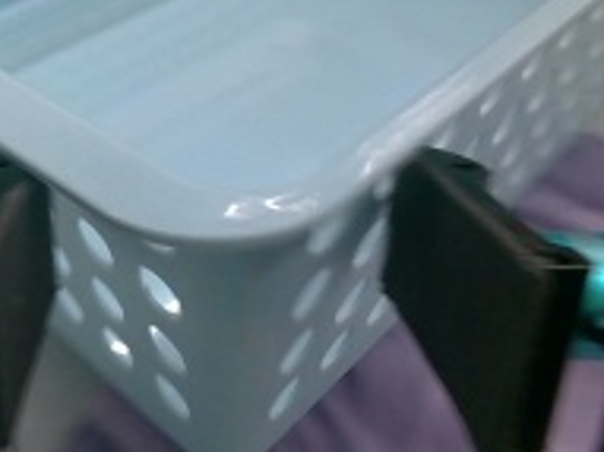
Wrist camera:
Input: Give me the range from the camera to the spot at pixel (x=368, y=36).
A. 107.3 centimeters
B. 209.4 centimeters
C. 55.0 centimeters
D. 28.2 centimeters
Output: D
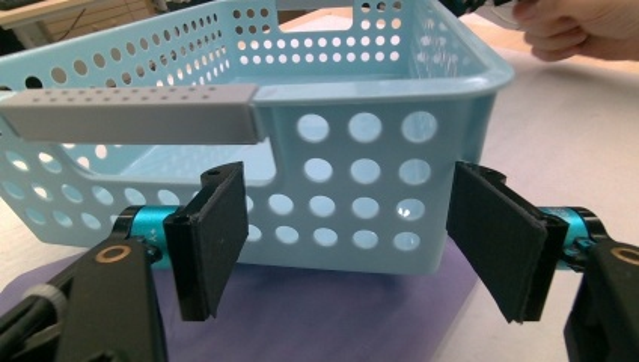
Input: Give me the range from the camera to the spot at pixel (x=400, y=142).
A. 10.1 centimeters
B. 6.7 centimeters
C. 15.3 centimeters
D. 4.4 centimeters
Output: A
